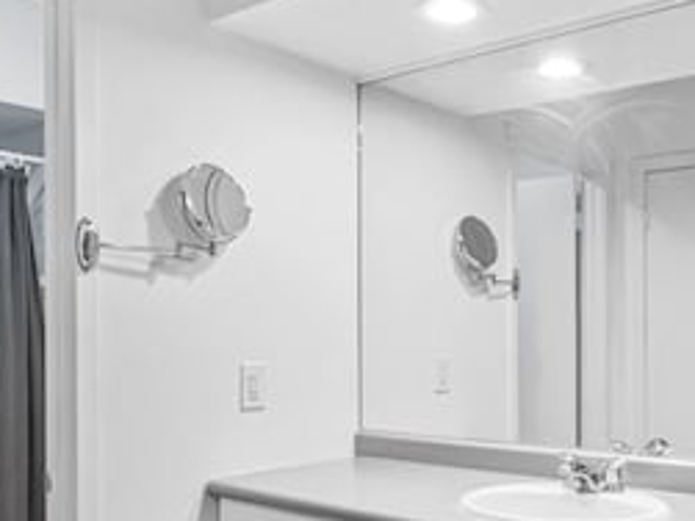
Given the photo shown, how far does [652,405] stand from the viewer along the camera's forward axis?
193 centimetres

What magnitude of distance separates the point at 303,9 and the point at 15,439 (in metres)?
1.91

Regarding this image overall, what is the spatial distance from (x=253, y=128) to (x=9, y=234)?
1.32 metres

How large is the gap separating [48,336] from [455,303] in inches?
43.2

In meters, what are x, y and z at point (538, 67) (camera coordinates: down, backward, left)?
(-0.53, -2.27, -0.54)

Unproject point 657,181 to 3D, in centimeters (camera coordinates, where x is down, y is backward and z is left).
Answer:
(-20, -198, -78)

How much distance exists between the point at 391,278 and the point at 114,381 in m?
0.87

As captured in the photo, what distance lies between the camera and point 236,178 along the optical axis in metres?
2.34

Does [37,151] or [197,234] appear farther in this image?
[37,151]

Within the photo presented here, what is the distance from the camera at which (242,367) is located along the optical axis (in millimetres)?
2304

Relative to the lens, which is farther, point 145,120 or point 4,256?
point 4,256

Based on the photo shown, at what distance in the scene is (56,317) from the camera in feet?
6.84

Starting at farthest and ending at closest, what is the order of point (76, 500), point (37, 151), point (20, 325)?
point (37, 151) > point (20, 325) > point (76, 500)

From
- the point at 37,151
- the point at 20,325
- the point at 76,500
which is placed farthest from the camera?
the point at 37,151

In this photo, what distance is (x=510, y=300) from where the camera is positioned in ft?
7.76

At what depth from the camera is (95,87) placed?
2127mm

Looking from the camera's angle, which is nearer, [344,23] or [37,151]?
[344,23]

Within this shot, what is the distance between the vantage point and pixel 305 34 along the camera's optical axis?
7.73ft

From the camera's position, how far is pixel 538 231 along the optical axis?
2.27 meters

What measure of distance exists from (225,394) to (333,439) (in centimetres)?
39

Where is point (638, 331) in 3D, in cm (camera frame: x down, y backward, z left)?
(18, -198, -74)

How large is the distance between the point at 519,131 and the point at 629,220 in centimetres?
47

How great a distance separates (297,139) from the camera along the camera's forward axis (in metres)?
2.49
